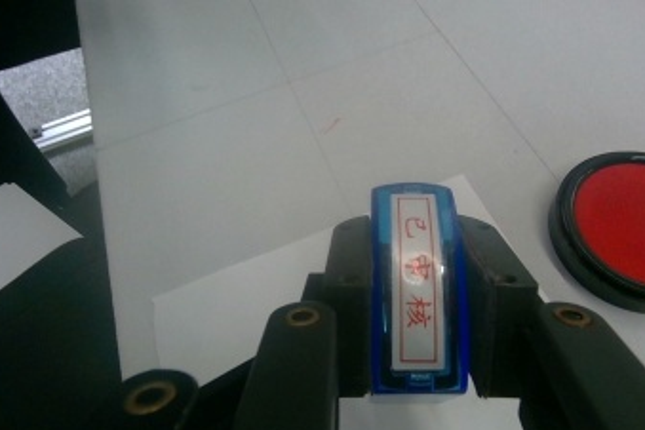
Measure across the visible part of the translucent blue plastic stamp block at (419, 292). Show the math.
Real size ≈ 4.4 cm
Edges: (419, 183), (419, 392)
Size in the image = 392 − 183 = 209 px
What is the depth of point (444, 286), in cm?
8.3
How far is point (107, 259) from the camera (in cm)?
18.4
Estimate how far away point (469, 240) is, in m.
0.088
